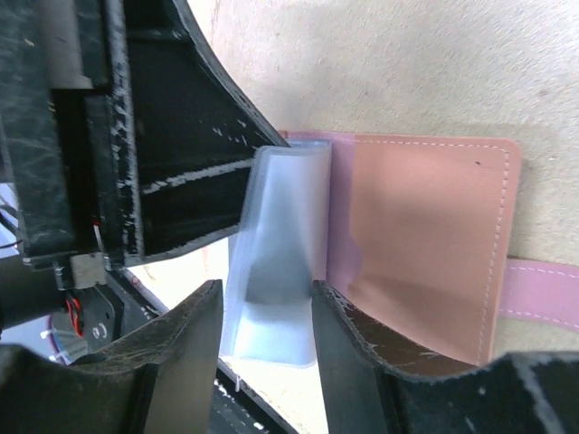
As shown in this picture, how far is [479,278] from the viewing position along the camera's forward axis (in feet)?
0.451

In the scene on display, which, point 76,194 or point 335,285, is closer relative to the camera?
point 76,194

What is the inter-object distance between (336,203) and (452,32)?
0.250ft

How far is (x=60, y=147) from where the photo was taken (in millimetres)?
82

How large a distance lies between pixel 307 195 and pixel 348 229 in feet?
0.114

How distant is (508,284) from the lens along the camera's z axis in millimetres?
141

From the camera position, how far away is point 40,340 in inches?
17.18

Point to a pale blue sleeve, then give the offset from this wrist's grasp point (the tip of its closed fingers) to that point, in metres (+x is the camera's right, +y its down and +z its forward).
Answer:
(279, 226), offset (0.005, -0.025, -0.007)

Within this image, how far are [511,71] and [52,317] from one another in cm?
46.2

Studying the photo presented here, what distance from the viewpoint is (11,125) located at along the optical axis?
0.246ft

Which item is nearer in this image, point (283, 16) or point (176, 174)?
point (176, 174)

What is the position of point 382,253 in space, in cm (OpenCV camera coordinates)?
(3.7, 1.5, 15.8)

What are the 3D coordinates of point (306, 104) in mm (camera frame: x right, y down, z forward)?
(7, -51, 181)

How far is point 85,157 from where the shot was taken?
3.71 inches

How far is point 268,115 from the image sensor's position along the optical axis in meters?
0.195

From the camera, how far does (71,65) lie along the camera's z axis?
0.081m

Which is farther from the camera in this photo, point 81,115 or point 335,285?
point 335,285

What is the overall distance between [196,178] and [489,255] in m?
0.101
